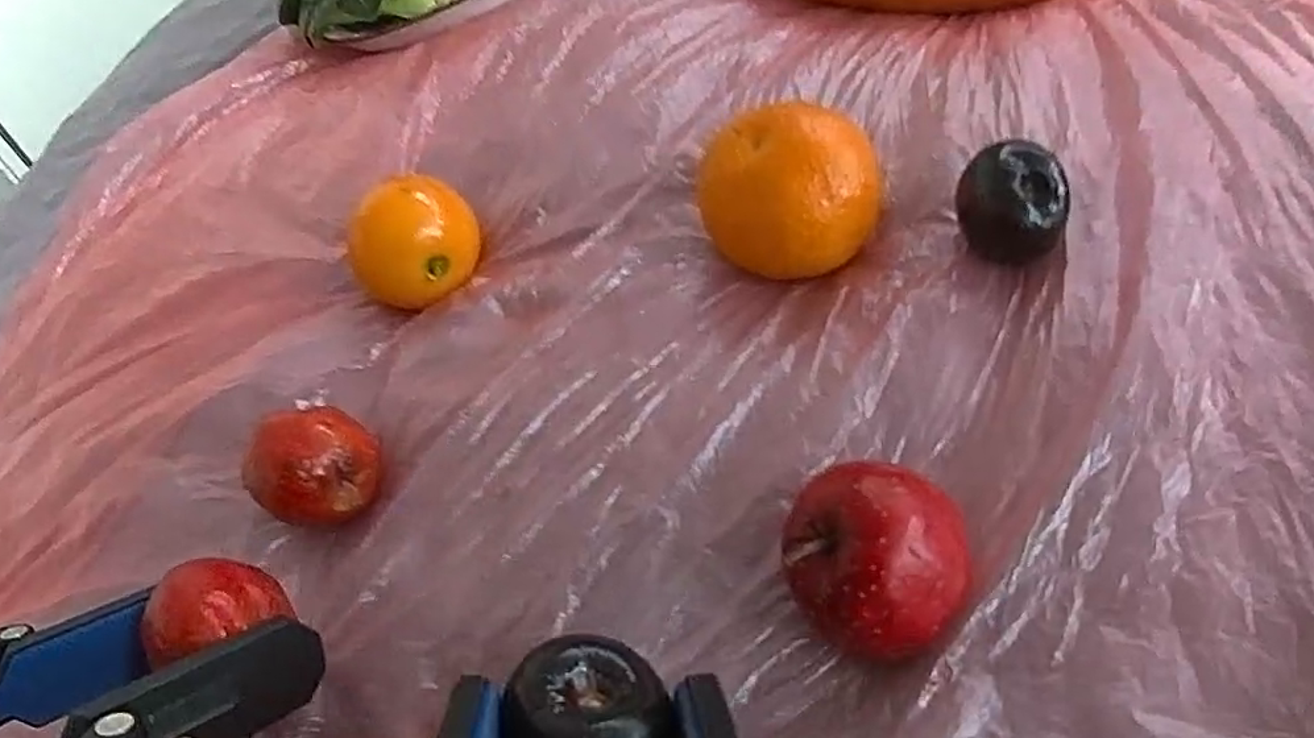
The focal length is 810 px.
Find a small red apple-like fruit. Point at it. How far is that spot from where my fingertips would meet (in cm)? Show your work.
Where the fingertips would meet: pixel (590, 713), depth ≈ 12.9 cm
Small red apple-like fruit: pixel (874, 547), depth ≈ 12.0 cm
Forward = object depth − fingertip depth = 12.0 − 12.9 = -0.9 cm
Right of the fingertips ≈ 4.4 cm
Down from the fingertips ≈ -2.7 cm
Straight-line distance = √(forward² + right² + down²) = √((-0.9)² + 4.4² + (-2.7)²) = 5.2 cm
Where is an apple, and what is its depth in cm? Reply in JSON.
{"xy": [208, 601], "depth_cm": 14.8}
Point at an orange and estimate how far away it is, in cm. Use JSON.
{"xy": [787, 185], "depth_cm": 16.8}
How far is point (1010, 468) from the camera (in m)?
0.133
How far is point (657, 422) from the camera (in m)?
0.173
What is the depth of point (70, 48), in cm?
78.2
